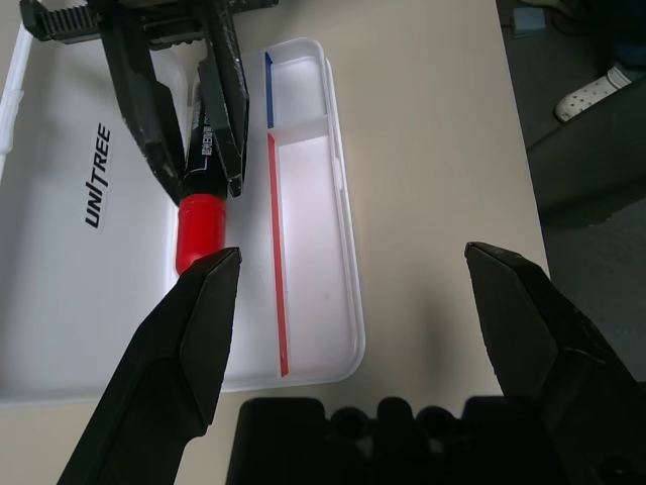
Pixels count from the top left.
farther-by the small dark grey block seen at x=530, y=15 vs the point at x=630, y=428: 98.0 centimeters
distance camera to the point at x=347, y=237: 20.4 centimeters
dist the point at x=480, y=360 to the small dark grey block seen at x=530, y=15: 118.6 centimeters
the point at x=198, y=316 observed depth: 9.2 centimeters
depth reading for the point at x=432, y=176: 20.7 centimeters
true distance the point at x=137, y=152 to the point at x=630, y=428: 22.0 centimeters
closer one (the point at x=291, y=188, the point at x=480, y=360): The point at x=480, y=360
